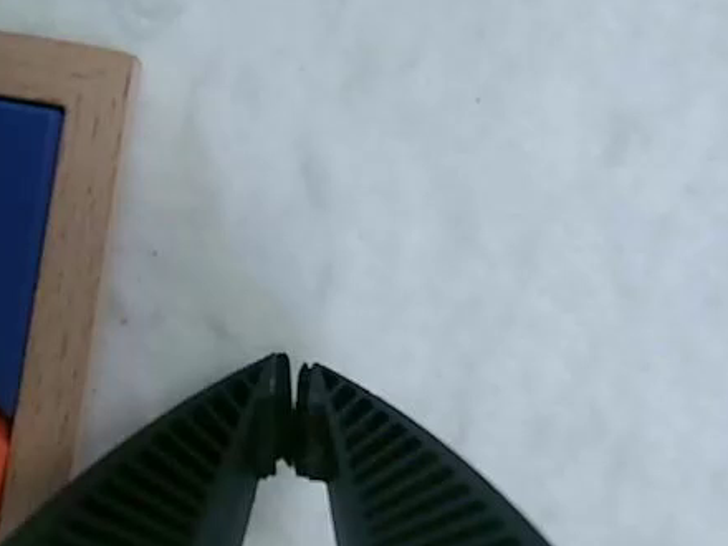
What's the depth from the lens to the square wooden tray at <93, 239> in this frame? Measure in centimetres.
~11.2 centimetres.

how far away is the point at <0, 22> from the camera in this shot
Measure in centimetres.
~11.7 centimetres.

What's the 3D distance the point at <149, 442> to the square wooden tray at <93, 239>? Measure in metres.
~0.033 metres.

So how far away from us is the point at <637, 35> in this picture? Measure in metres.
~0.132 metres.

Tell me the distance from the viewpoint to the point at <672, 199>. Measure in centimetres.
~13.5 centimetres.

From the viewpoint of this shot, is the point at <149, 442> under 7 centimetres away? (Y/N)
N.

